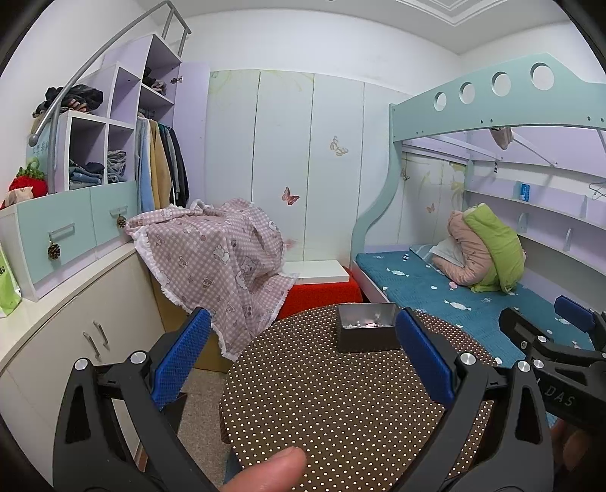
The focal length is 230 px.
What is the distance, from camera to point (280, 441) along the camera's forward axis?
240 millimetres

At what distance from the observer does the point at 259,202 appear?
1627 millimetres

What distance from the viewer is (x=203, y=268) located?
36.09 inches

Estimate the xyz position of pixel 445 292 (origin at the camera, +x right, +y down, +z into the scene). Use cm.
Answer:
(87.0, 29.8, 121.4)

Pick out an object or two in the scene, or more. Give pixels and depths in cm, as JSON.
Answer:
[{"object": "table", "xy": [341, 408], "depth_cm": 30.4}]

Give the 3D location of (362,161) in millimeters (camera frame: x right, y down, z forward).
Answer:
(445, -622, 1633)

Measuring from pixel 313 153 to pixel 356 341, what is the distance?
4.664 ft

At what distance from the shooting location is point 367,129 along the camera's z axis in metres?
1.56

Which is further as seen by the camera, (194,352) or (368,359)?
(368,359)

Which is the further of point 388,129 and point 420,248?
point 420,248

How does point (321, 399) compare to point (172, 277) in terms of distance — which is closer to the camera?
point (321, 399)

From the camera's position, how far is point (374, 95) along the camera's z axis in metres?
1.49

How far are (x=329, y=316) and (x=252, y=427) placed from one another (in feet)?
1.17

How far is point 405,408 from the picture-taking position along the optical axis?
0.29 metres

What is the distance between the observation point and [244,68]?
1.31 meters

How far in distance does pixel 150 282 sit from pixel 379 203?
162.9 centimetres

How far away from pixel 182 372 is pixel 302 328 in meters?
0.48

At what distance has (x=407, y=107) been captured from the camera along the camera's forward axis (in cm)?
129.1
